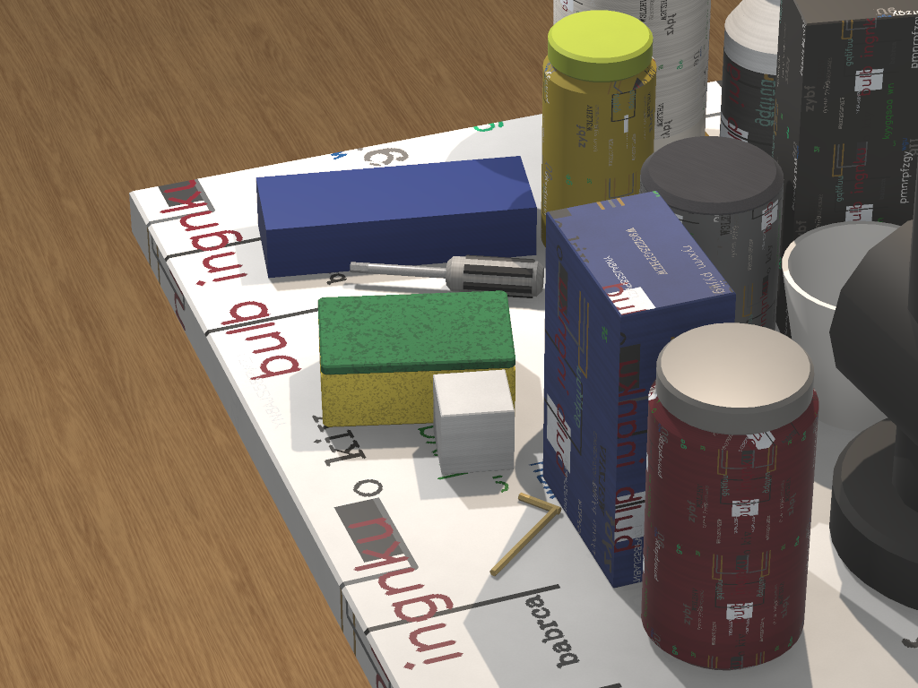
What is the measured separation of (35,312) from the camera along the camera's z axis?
3.009 m

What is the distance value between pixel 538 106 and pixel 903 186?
1.545 meters

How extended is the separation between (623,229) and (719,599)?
0.184 m

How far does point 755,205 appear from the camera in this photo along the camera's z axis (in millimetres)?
1736

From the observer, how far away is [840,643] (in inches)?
63.55

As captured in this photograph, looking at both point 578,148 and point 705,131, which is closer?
point 578,148

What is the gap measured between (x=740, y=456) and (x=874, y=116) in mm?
292

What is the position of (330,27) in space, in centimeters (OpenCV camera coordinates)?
(-12.9, -31.9, 343.2)

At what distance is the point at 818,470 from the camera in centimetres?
172.8

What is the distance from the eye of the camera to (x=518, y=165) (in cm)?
191.3

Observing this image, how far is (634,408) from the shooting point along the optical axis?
5.220ft

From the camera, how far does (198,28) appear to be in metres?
3.432

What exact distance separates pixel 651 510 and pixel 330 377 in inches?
9.36

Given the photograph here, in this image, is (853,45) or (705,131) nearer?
(853,45)

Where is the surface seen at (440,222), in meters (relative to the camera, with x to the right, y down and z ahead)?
(-0.010, -0.067, 1.873)

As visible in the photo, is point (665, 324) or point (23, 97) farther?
point (23, 97)

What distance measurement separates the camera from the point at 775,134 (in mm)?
1795

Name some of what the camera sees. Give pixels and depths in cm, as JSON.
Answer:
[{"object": "jar", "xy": [595, 109], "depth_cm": 181.8}, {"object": "screwdriver", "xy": [473, 274], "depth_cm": 184.9}]
